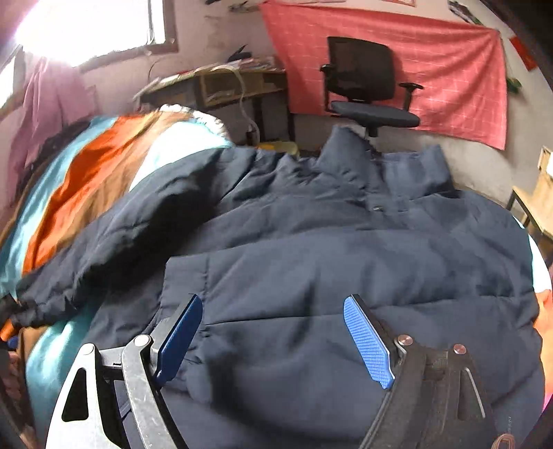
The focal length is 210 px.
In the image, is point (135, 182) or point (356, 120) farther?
point (356, 120)

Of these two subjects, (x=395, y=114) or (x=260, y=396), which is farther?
(x=395, y=114)

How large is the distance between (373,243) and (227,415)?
0.609 ft

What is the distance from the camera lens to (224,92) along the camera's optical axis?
2.375 feet

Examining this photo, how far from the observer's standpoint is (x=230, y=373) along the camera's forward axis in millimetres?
111

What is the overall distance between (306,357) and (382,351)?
6.7 cm

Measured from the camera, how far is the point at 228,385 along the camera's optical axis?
0.104 meters

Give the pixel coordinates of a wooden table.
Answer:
(536, 200)

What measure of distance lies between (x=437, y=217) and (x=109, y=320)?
1.291 feet

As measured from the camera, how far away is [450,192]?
0.782 ft

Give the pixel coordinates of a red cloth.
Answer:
(432, 69)

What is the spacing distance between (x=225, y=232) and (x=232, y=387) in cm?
14.6

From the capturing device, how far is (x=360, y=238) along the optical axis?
0.644 ft

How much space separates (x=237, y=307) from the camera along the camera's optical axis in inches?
5.90

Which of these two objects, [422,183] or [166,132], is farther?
[166,132]

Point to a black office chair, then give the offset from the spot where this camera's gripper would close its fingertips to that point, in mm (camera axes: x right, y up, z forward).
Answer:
(366, 90), offset (602, 1003, 894)

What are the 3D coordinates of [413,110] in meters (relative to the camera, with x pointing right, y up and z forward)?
(1.007, 0.933, 1.061)

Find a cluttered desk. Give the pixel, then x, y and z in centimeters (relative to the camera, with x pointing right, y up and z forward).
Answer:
(221, 86), at (-21.4, 63.2, 69.2)

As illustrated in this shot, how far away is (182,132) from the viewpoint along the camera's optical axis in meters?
0.372

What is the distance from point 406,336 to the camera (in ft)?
0.222

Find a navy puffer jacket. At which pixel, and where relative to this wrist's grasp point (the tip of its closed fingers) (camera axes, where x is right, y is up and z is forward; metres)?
(346,249), offset (0.066, 0.028, 0.058)

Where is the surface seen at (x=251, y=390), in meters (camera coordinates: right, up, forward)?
(-0.013, -0.088, 0.102)
